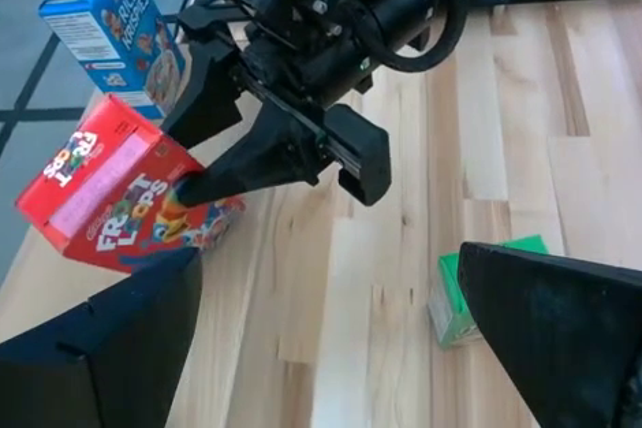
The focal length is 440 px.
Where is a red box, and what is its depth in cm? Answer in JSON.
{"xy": [100, 204], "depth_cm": 21.1}
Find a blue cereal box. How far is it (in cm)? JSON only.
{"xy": [100, 12], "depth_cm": 30.0}
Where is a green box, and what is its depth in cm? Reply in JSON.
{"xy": [450, 309], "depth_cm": 30.5}
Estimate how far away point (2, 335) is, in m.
0.312
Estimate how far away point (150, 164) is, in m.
0.220
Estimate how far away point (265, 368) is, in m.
0.411
